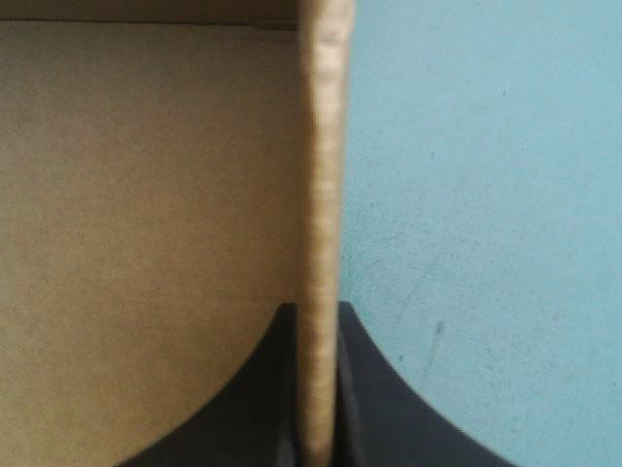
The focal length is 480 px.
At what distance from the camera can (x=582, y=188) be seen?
401mm

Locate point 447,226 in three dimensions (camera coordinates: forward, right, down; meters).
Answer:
(0.397, 0.114, 0.013)

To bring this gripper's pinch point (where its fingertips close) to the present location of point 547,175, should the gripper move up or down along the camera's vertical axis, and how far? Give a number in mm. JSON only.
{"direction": "up", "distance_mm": 62}

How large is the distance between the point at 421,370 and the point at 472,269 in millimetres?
90

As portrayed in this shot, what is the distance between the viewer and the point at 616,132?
41.2 centimetres

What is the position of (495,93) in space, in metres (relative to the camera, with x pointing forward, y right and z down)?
(0.425, 0.163, -0.103)

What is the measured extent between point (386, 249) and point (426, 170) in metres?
0.08

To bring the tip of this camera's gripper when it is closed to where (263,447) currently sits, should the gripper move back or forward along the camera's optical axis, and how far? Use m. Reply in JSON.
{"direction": "back", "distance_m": 0.059}

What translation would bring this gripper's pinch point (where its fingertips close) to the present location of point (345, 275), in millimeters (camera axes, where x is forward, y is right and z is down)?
(266, 28, 20)

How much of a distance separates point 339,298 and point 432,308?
7.4 cm

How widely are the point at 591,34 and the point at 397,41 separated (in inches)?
6.82

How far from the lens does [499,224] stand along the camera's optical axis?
15.58 inches

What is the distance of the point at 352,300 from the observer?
383 millimetres

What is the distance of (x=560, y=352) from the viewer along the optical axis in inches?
14.46

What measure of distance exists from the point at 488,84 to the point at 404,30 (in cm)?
9.0

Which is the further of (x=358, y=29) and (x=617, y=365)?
(x=358, y=29)

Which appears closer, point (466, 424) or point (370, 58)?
point (466, 424)

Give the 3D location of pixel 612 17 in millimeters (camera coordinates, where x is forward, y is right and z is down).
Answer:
(440, 276, -176)

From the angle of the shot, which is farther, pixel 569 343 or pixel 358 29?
pixel 358 29

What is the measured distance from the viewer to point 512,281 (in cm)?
38.3

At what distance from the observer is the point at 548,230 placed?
393mm

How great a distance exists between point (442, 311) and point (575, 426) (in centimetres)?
12.2

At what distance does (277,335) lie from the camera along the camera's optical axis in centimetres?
10.0

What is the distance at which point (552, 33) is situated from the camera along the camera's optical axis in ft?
1.44

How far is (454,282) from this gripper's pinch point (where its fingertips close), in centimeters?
28.7
